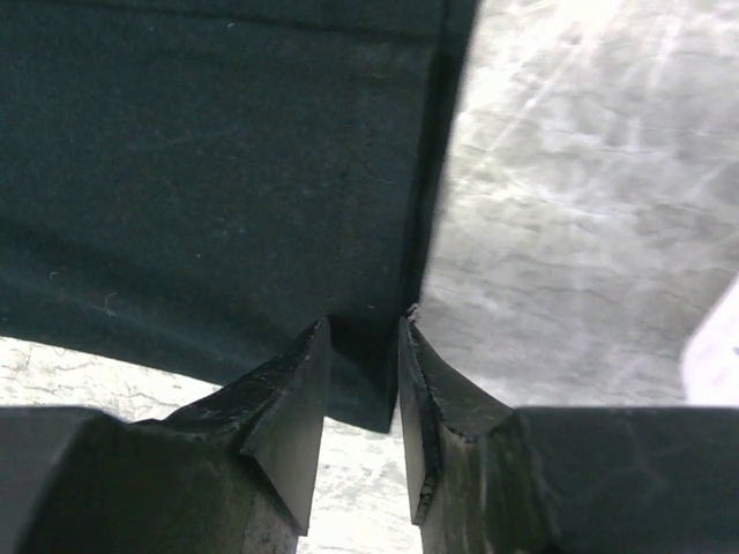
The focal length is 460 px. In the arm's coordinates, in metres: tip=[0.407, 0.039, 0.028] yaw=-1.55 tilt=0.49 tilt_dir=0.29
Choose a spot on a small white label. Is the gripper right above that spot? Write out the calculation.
Small white label: at (709, 362)
Spot straight below the gripper: (369, 311)
Gap right in the picture: about 0.102 m
Gap up in the picture: about 0.002 m
Picture right, in the arm's axes = (cos(yaw), sin(yaw)) = (cos(-1.55), sin(-1.55)) = (0.021, -1.000)
Picture up, in the arm's axes = (-sin(yaw), cos(yaw)) = (1.000, 0.021)
Move = gap right * picture right + gap up * picture up = 0.102 * (0.021, -1.000) + 0.002 * (1.000, 0.021) = (0.004, -0.102) m
Goal = tip + move = (0.407, 0.039) + (0.004, -0.102) = (0.411, -0.063) m
Distance to move = sqrt(0.004^2 + (-0.102)^2) = 0.102 m
Lined up (within 0.02 m)? 0.102 >= 0.02, so no
